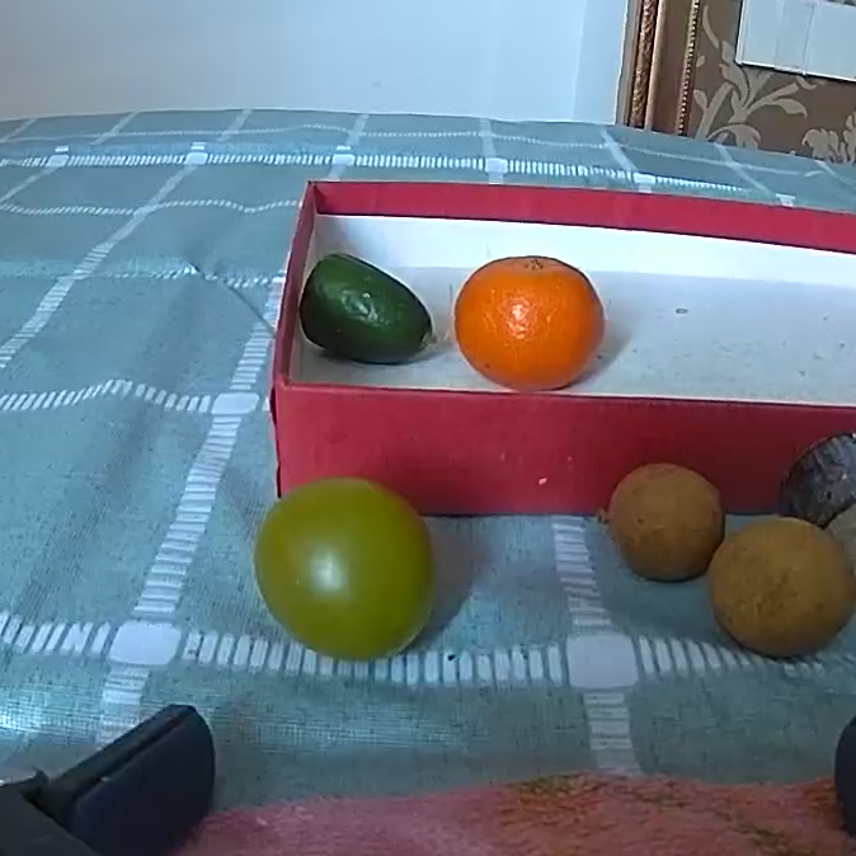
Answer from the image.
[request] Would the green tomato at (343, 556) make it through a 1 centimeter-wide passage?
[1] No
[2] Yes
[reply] [1]
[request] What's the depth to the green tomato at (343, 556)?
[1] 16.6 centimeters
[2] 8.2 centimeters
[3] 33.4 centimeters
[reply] [1]
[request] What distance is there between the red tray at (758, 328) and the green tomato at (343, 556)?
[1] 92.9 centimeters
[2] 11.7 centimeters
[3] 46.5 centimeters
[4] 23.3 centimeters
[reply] [4]
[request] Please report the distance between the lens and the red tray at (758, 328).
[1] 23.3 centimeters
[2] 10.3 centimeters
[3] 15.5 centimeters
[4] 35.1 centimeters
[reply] [4]
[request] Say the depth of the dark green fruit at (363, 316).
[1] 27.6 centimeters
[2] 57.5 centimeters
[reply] [1]
